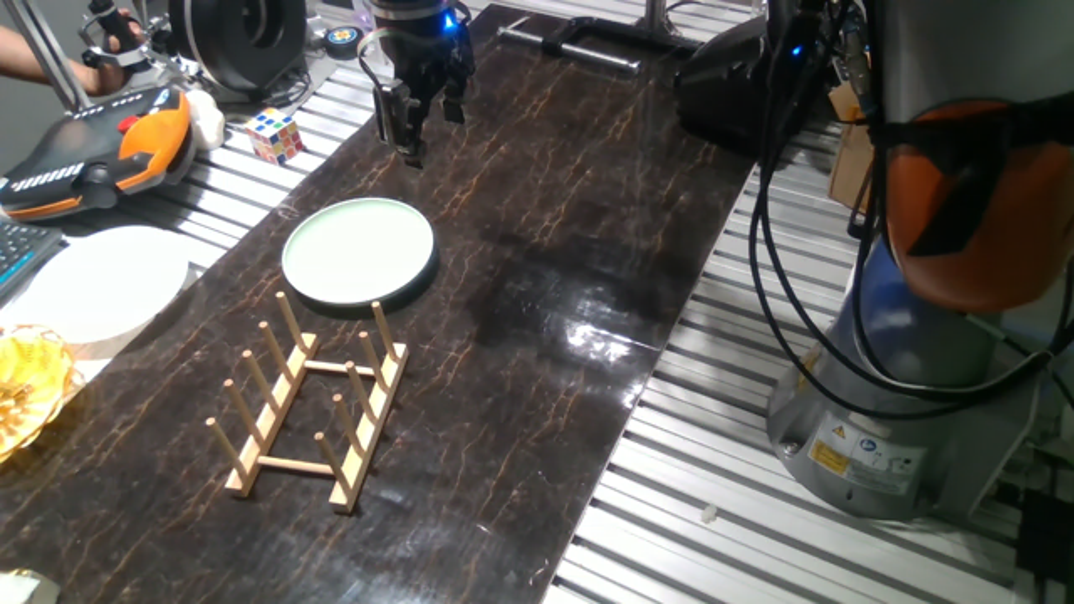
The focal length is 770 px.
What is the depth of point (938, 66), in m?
0.458
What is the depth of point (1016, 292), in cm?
47.9
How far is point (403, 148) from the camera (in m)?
0.778
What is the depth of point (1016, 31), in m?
0.429
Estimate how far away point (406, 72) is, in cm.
72.6
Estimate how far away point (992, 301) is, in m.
0.487
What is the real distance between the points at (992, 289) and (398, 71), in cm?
52.7
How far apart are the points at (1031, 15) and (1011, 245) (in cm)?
13.1
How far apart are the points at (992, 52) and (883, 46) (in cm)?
7.3
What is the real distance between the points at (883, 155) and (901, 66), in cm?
6.0
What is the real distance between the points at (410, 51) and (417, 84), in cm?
3.9
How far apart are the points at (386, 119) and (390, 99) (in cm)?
2.4
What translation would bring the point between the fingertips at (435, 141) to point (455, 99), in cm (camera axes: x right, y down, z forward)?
2.1, -4.6, 0.4
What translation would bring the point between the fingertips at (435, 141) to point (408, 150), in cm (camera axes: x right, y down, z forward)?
-2.0, 2.0, -5.5
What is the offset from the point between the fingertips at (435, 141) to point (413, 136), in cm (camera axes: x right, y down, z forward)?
-1.3, 0.9, -6.7
